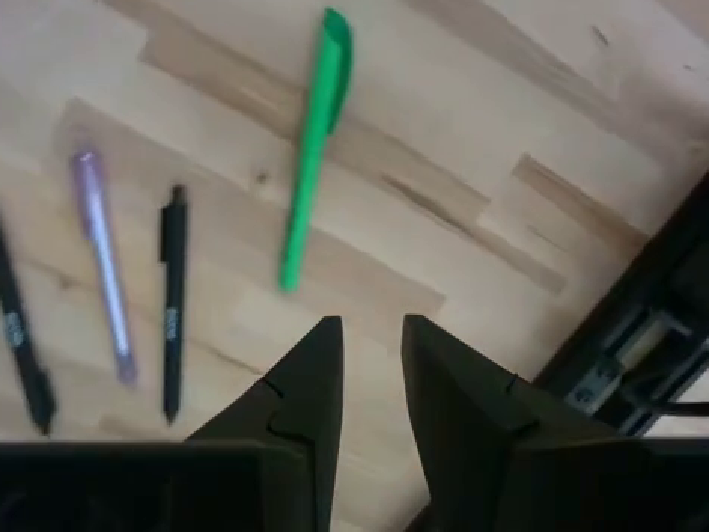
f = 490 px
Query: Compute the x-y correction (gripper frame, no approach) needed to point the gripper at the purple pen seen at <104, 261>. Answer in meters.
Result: left: 0.128, down: 0.032
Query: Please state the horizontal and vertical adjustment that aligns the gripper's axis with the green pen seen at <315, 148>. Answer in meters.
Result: left: 0.021, up: 0.023
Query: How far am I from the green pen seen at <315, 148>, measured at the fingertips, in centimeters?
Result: 14.5
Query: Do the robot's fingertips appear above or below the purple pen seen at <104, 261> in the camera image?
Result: below
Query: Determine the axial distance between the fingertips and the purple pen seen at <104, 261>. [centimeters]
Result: 13.4
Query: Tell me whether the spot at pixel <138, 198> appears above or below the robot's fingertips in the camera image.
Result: above
